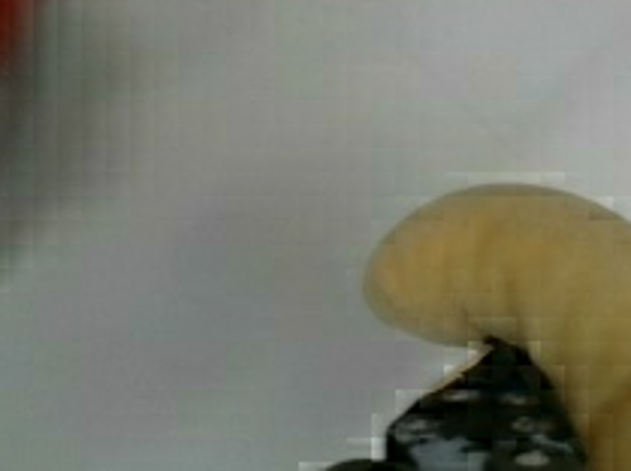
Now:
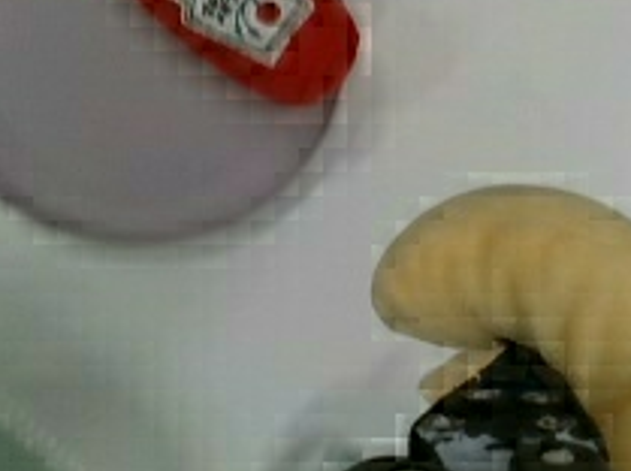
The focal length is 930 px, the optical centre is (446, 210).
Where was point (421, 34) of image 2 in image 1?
out of view
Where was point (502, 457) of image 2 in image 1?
on the gripper
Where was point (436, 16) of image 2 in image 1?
out of view
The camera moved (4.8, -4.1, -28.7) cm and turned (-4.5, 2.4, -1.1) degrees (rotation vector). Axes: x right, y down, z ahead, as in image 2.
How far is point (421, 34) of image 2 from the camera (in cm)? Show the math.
In image 1: out of view, so can't triangulate
Estimated depth ≈ 54.5 cm
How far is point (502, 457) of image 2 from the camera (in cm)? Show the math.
In image 1: it moves with the camera, so can't triangulate
Estimated depth ≈ 11.7 cm
